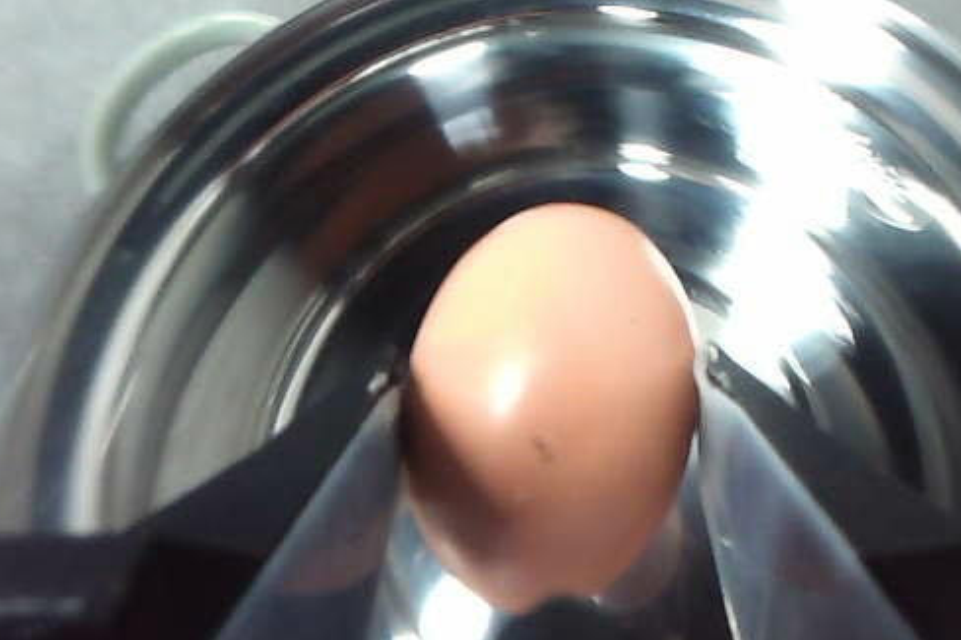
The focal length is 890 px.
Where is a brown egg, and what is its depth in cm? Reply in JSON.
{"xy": [550, 404], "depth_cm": 11.1}
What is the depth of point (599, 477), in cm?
11.1
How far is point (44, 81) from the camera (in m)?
0.409
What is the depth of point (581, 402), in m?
0.112
